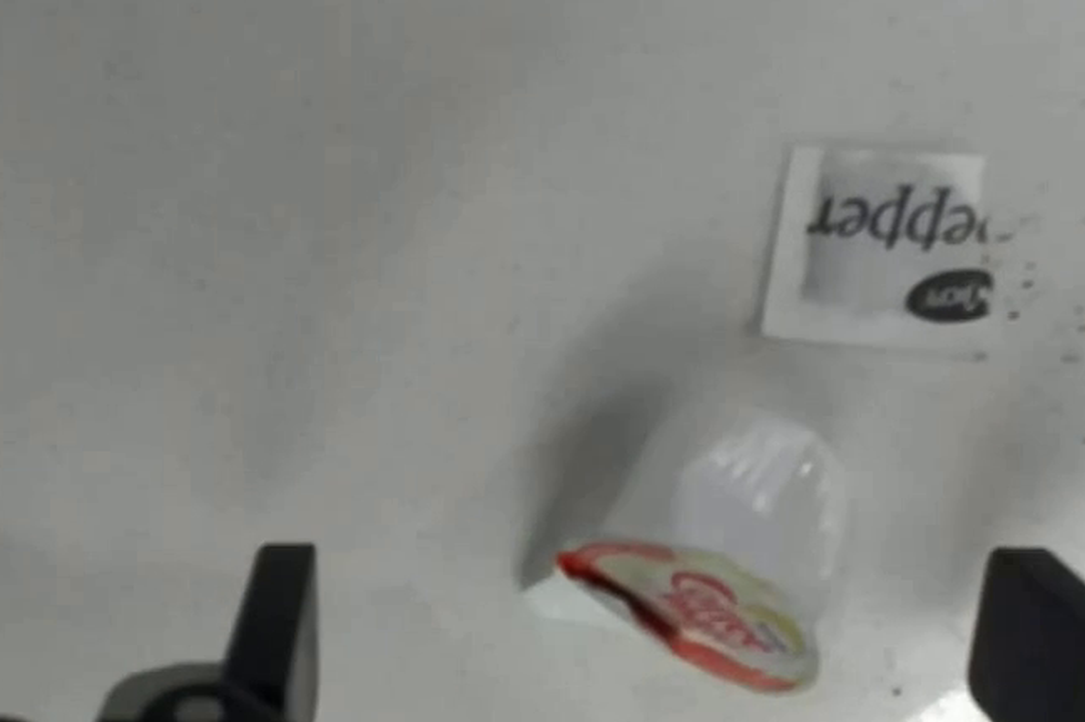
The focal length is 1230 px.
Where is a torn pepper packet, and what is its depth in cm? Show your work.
Location: (881, 251)
Edges: (770, 242), (988, 251)
Size in pixels = √((988 - 770)² + (251 - 242)²) = 218 px
Physical size ≈ 2.8 cm
Distance from the camera = focal length × physical size / size in pixels = 1230 × 2.8 / 218 = 15.8 cm
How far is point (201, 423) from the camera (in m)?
0.186
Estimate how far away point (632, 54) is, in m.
0.161
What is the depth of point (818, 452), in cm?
17.1
